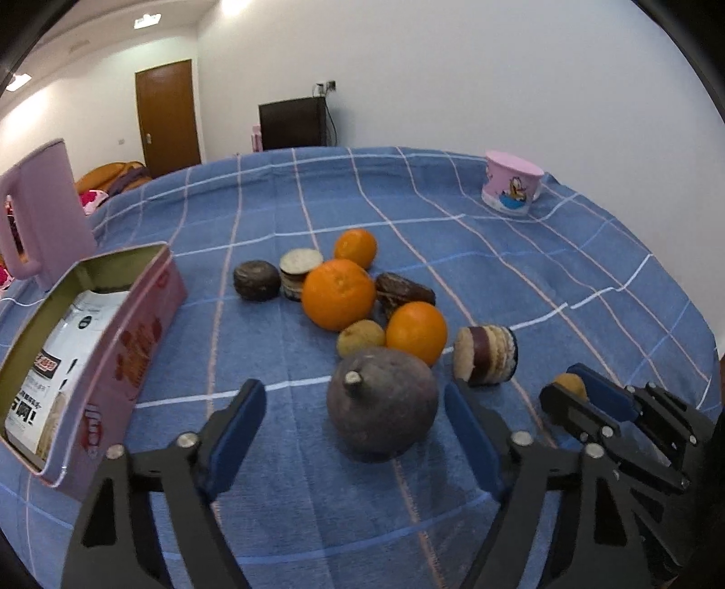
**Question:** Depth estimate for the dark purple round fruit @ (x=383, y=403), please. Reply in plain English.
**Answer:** Roughly 9.8 cm from the viewpoint.

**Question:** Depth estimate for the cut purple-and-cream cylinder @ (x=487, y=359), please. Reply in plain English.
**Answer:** Roughly 13.0 cm from the viewpoint.

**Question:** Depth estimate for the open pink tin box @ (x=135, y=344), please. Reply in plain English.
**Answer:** Roughly 13.6 cm from the viewpoint.

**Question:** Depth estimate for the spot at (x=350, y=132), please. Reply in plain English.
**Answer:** Roughly 137.8 cm from the viewpoint.

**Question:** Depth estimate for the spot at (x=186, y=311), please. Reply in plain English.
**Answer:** Roughly 19.0 cm from the viewpoint.

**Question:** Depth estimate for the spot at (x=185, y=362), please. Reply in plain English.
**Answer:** Roughly 15.4 cm from the viewpoint.

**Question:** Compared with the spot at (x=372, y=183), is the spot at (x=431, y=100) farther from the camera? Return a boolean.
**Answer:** true

